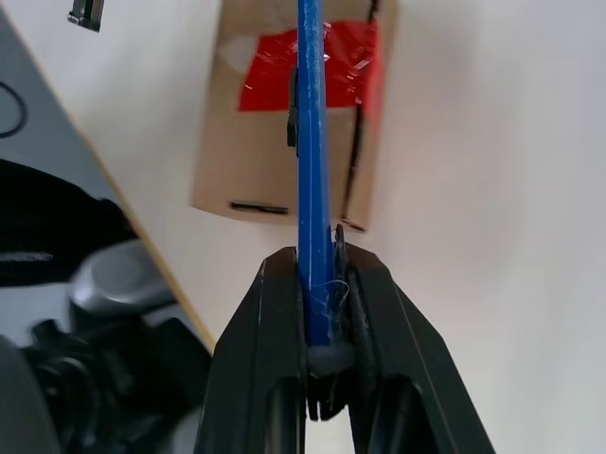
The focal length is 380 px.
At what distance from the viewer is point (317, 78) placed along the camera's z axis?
3.71 inches

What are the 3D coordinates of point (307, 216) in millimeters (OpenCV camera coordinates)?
(2, -2, 81)

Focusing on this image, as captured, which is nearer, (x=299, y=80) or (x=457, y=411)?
(x=457, y=411)

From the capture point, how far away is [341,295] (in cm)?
7.3

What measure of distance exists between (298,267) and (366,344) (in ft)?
0.071

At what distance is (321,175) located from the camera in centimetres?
8.5

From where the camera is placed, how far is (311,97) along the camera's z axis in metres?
0.091

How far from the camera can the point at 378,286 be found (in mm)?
70

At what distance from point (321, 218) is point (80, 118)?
339mm

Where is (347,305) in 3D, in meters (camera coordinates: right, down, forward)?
(0.010, 0.016, 0.072)

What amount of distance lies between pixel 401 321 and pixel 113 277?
456 millimetres

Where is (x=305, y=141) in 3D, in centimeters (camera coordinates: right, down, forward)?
(0.2, -2.0, 8.8)

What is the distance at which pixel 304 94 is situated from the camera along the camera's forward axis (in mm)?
92

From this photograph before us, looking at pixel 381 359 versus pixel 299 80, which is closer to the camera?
pixel 381 359

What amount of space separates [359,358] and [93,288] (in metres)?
0.454

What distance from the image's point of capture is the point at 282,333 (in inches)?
2.40

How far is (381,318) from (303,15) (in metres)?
0.085

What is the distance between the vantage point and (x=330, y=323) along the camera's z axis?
0.070 metres

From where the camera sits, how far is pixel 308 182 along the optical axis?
0.275 ft
